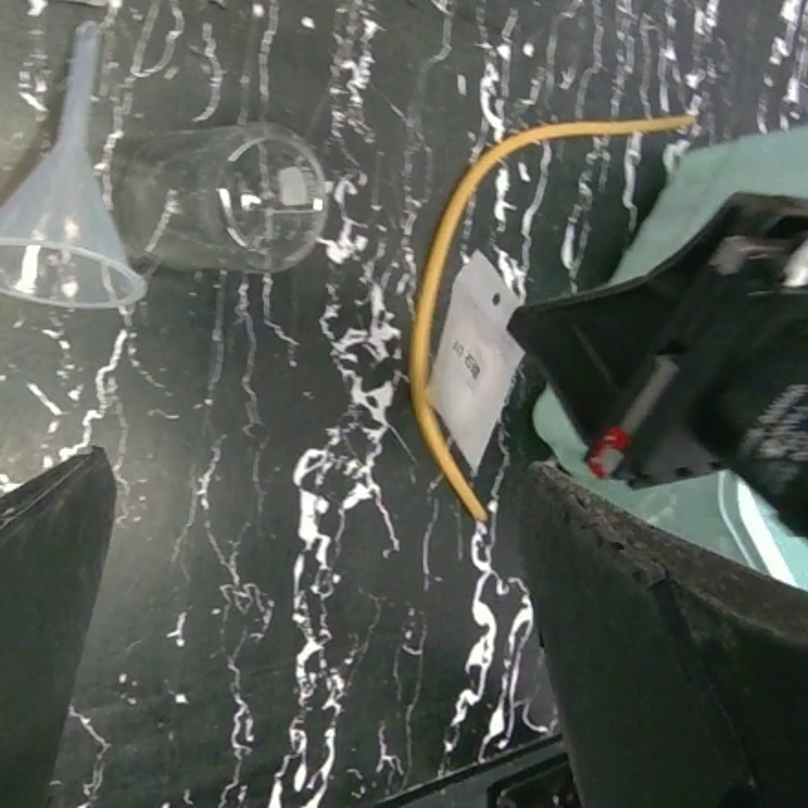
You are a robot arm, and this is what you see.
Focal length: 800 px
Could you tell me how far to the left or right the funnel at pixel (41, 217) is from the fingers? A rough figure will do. left 9 centimeters
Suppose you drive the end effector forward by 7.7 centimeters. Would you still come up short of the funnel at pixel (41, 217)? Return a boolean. true
